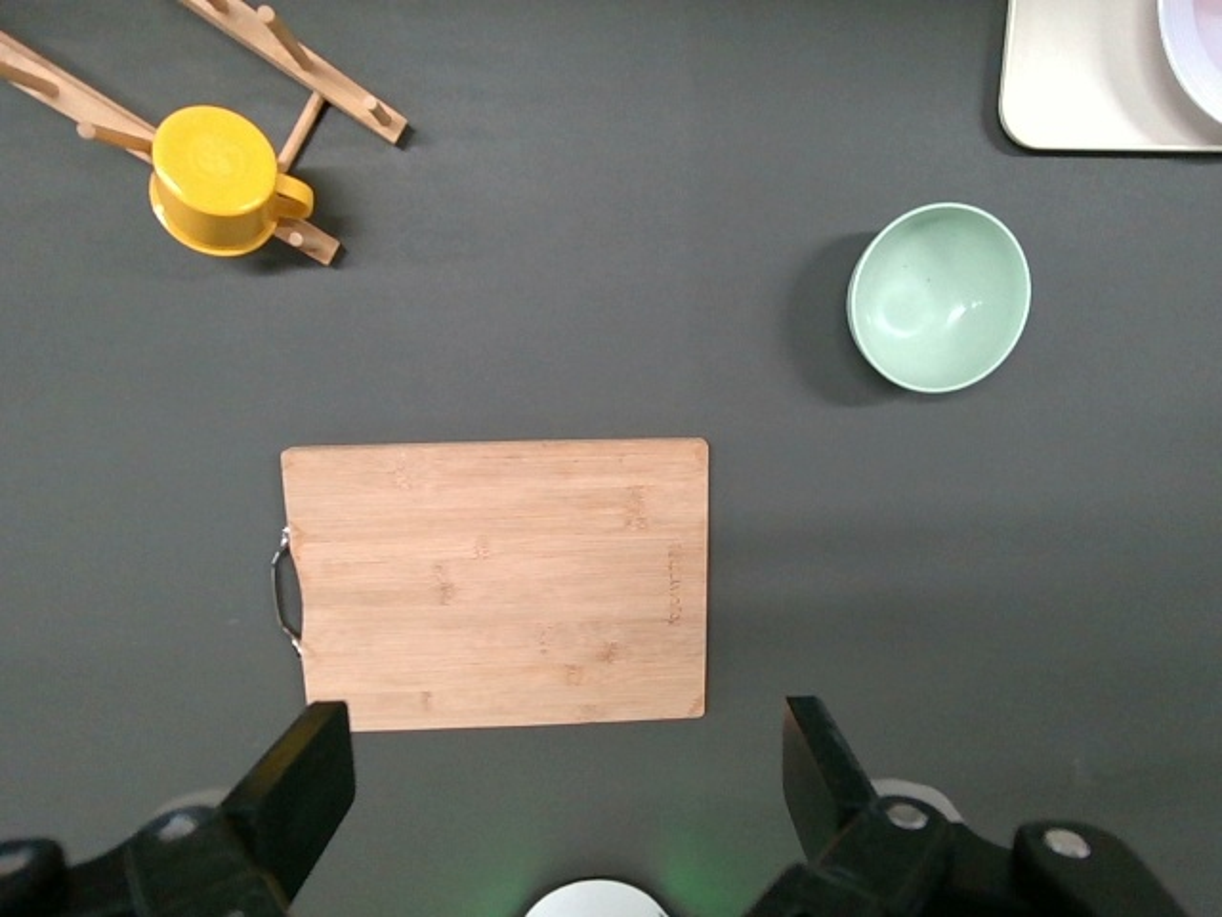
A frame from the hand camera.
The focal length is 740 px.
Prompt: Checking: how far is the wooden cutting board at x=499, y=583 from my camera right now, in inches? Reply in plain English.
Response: The estimated depth of the wooden cutting board at x=499, y=583 from the camera is 23.5 in.

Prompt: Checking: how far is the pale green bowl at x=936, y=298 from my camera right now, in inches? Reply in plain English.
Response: The estimated depth of the pale green bowl at x=936, y=298 from the camera is 22.6 in.

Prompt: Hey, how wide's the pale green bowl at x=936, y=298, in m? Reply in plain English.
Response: Measured across, the pale green bowl at x=936, y=298 comes to 0.134 m.

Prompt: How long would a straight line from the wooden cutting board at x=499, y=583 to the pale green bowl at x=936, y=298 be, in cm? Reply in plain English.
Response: The direct distance between the wooden cutting board at x=499, y=583 and the pale green bowl at x=936, y=298 works out to 41.2 cm.

